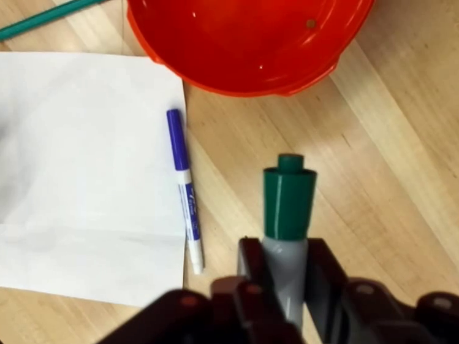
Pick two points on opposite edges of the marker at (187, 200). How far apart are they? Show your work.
Real span ~ 13.5 cm
Edges: (173, 109), (199, 273)
Apparent span = sqrt((199 - 173)**2 + (273 - 109)**2) = 166 px
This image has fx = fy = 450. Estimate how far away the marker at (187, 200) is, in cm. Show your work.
Distance from the camera = focal length * real span / apparent span = 450 * 13.5 / 166 = 36.6 cm
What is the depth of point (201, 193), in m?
0.365
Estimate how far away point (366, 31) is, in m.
0.308
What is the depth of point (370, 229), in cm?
35.0
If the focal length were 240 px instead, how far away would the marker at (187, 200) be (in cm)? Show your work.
Distance from the camera = focal length * real span / apparent span = 240 * 13.5 / 166 = 19.5 cm
